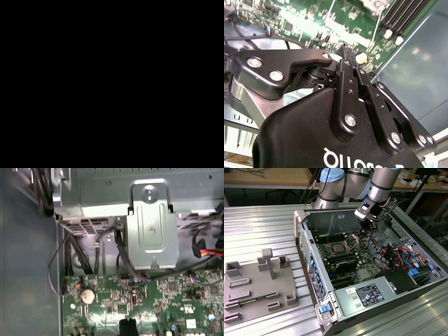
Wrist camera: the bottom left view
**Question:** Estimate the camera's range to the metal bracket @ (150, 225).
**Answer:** ~15.2 cm

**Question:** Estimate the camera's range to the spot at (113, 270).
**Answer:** ~24.4 cm

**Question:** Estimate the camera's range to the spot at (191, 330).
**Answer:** ~22.8 cm

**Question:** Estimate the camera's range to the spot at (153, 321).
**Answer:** ~22.8 cm

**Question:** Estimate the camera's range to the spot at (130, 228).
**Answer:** ~15.3 cm

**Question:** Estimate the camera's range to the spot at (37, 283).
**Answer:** ~16.5 cm

